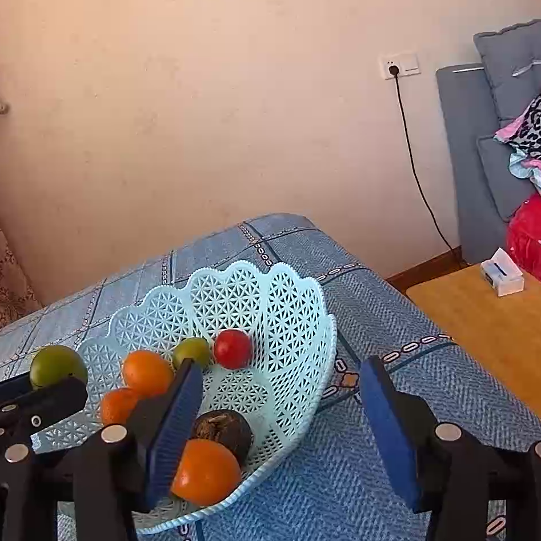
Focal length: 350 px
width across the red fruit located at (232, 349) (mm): 28
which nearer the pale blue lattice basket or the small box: pale blue lattice basket
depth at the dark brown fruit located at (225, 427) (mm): 182
